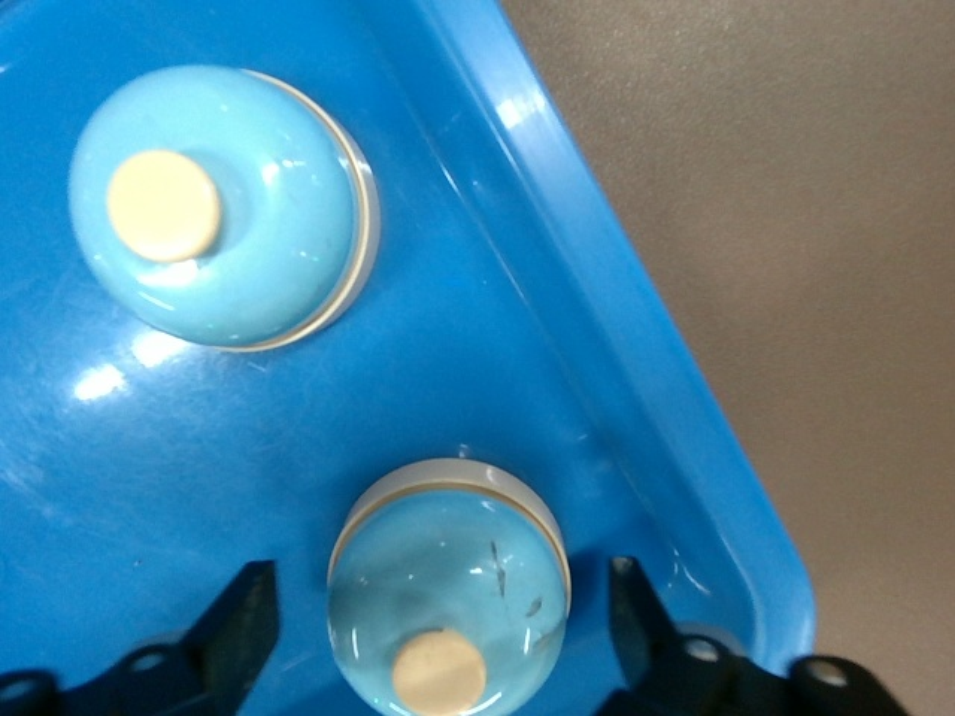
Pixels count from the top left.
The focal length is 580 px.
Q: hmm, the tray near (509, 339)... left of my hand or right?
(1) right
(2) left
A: (1)
